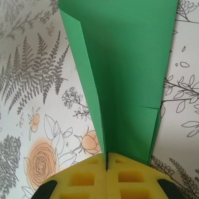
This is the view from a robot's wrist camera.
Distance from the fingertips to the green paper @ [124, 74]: 2 inches.
